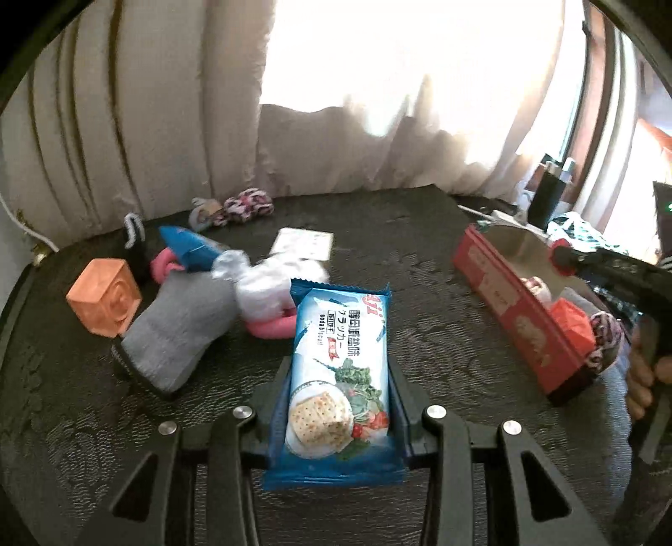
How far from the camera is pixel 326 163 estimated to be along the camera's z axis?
1.273ft

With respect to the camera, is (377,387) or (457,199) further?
(457,199)

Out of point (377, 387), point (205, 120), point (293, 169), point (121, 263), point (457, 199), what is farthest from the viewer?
point (457, 199)

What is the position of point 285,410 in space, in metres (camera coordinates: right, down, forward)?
(-0.020, 0.042, 0.086)

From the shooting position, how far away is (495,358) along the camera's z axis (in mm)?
216

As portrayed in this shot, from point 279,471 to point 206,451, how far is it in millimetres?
27

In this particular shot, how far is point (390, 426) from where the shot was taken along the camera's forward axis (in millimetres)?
86

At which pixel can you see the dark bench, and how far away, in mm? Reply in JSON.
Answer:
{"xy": [399, 261], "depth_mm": 305}

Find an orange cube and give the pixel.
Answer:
[105,303]

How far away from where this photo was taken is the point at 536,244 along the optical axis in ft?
1.087

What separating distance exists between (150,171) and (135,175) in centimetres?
2.6

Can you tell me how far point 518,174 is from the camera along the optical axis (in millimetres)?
549

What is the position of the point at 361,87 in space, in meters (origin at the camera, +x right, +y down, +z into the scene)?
(0.032, -0.309, 0.292)

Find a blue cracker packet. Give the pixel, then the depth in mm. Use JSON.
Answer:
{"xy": [338, 378], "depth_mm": 95}

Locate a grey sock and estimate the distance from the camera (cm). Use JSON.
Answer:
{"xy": [181, 332], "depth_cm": 15.3}

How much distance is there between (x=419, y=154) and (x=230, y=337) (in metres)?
0.462

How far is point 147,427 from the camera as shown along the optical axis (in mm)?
129

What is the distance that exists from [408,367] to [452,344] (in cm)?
5.6

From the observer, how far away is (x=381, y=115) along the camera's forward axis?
0.320 m

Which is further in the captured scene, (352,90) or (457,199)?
(457,199)

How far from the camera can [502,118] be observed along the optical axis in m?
0.330
